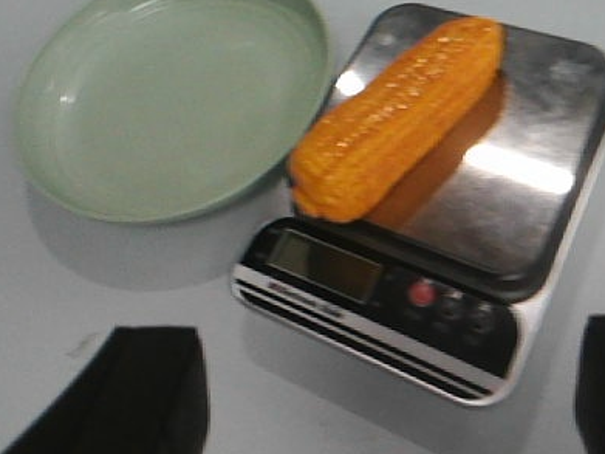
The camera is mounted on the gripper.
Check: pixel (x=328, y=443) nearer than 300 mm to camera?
No.
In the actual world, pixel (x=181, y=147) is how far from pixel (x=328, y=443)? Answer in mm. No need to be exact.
193 mm.
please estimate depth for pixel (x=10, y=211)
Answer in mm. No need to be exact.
475 mm.
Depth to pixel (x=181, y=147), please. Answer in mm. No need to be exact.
455 mm.
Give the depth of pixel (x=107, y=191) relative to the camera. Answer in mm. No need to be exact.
449 mm.
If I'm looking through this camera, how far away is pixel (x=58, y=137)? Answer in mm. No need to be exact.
478 mm.
